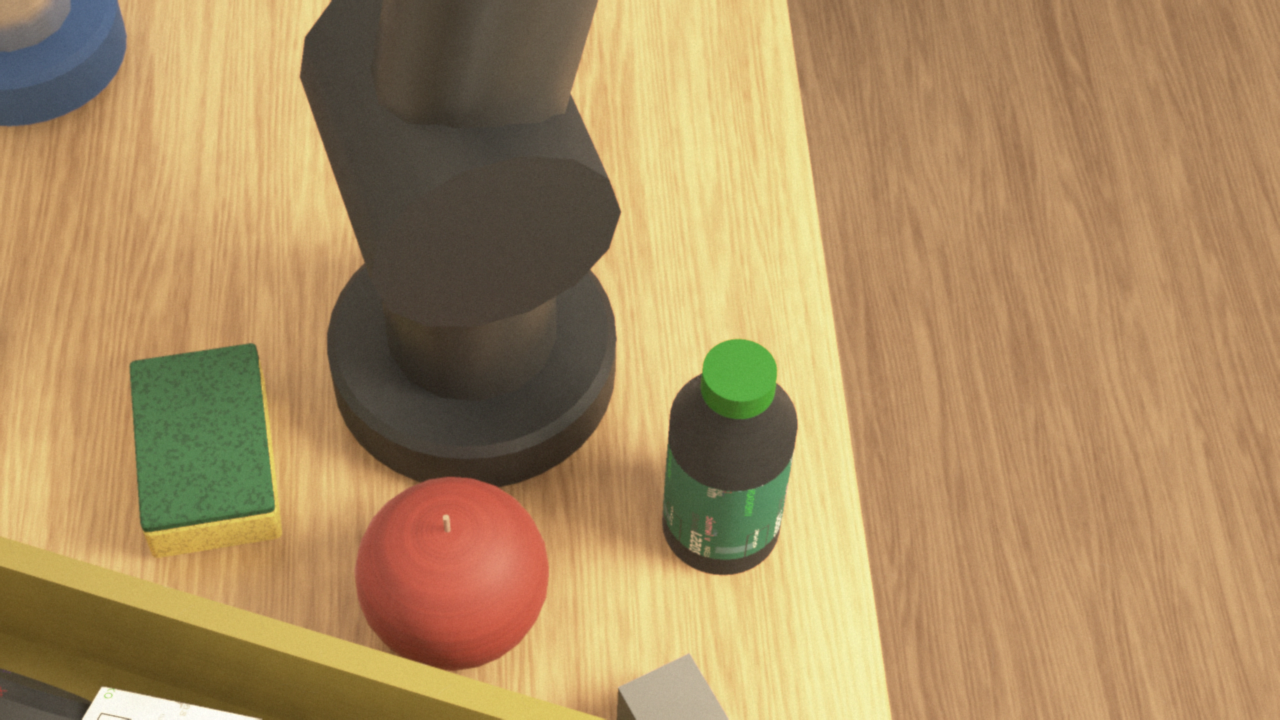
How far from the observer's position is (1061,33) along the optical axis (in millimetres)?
1901

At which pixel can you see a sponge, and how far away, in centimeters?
[203, 451], 85.4 centimeters

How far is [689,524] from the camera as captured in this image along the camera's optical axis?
2.733 ft

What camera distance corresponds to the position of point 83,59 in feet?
3.209

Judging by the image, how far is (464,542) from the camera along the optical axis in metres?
0.782

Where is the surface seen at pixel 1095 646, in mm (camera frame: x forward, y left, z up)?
(1533, -358, -225)

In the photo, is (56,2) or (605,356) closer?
(605,356)

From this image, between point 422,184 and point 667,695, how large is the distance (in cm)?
23.4

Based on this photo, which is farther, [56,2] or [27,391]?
[56,2]

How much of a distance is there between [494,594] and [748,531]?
0.384 feet

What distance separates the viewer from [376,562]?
78.8 cm

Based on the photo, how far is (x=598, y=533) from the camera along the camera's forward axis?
0.870 metres

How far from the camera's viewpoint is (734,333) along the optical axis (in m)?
0.933

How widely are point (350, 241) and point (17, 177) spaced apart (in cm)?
17.3

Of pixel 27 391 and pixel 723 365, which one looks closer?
pixel 723 365

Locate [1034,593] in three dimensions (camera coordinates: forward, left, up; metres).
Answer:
(1.557, -0.315, -0.187)

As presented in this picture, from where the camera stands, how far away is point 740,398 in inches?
30.10

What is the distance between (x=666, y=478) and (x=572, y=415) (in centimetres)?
5.9
